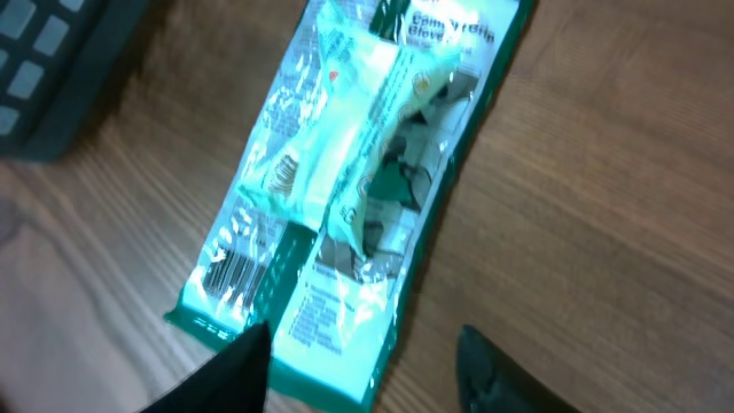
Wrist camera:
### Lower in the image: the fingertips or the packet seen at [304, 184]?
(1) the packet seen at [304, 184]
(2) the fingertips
(2)

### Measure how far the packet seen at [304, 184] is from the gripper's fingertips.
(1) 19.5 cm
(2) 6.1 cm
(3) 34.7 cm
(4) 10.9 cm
(4)

